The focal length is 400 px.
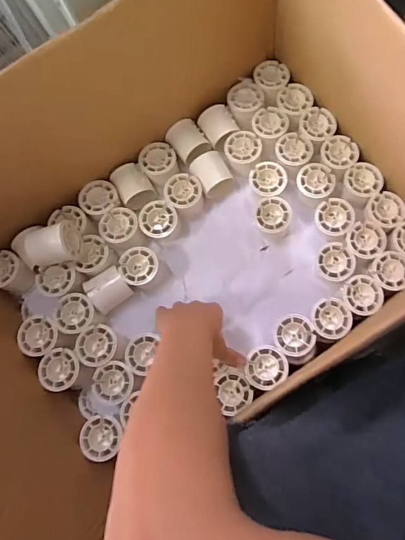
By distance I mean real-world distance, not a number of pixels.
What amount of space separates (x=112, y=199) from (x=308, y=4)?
14.72 inches

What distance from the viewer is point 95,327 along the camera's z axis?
58.5cm

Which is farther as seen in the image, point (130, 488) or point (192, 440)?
point (192, 440)

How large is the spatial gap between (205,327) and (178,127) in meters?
0.34

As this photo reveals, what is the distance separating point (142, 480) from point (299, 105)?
55.1 cm

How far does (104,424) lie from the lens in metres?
0.56

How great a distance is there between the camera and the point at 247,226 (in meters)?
0.62

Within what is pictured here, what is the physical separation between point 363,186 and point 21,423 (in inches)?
22.42

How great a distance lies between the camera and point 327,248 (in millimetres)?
551

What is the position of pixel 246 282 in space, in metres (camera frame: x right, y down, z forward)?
(0.070, 0.016, 0.597)

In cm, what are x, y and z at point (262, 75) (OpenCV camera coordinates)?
(10.0, -31.2, 61.5)

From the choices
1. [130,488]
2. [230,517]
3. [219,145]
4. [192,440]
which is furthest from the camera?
[219,145]

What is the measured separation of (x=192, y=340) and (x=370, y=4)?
37.5cm

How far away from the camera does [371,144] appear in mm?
541

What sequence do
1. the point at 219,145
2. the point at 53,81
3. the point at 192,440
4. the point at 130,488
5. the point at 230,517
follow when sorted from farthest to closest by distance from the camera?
the point at 219,145, the point at 53,81, the point at 192,440, the point at 130,488, the point at 230,517

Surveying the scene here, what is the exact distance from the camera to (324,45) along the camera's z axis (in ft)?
1.63

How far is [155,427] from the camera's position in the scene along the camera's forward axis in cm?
27.9

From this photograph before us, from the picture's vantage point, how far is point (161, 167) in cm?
61.4

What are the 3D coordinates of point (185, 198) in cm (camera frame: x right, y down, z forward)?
(-2.1, -11.0, 60.7)

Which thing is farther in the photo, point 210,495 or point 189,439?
point 189,439

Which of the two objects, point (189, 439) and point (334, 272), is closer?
point (189, 439)

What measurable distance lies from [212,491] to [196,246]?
43.4cm

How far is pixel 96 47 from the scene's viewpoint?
42.1cm
